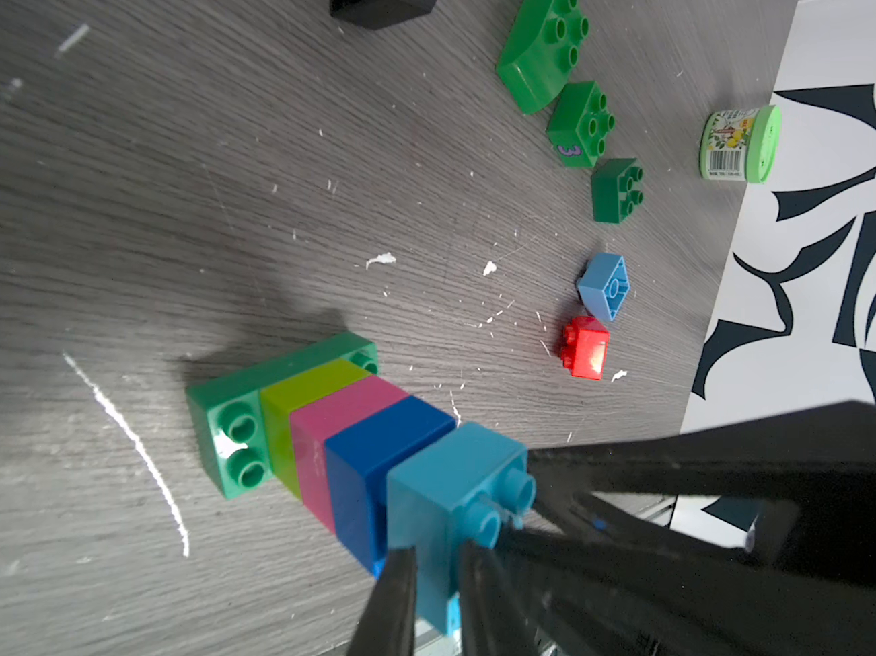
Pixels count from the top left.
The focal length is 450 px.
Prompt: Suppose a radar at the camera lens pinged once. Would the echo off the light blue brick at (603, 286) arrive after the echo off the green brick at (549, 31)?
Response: yes

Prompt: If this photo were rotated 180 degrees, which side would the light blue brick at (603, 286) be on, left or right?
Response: left

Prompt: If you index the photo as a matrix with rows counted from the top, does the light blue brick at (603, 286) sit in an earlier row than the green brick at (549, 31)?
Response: no

